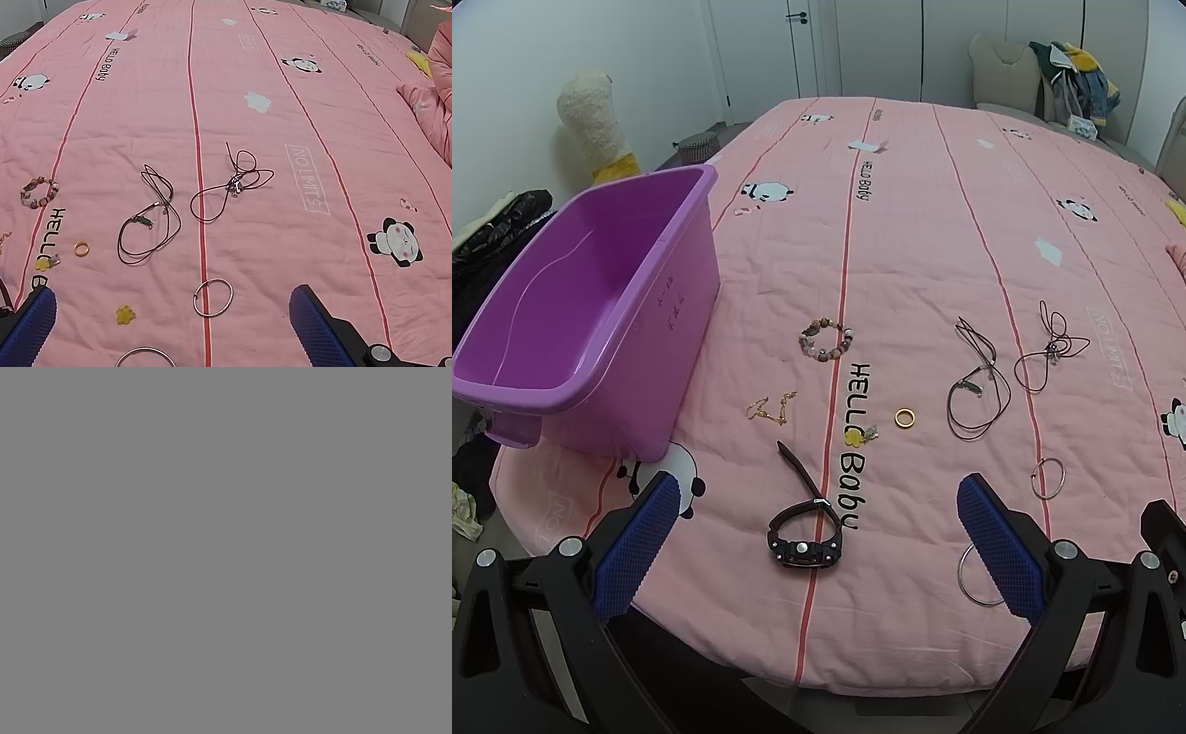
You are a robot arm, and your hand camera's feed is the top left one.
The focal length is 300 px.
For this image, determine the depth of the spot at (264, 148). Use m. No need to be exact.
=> 0.53 metres
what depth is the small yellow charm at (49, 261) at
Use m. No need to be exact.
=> 0.33 metres
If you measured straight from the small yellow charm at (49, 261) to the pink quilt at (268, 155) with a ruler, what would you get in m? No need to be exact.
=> 0.39 metres
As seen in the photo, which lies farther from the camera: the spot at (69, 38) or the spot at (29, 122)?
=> the spot at (69, 38)
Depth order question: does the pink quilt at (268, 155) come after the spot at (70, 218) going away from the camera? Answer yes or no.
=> yes
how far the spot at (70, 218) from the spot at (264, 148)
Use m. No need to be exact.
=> 0.35 metres
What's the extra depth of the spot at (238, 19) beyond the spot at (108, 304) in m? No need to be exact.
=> 0.74 metres
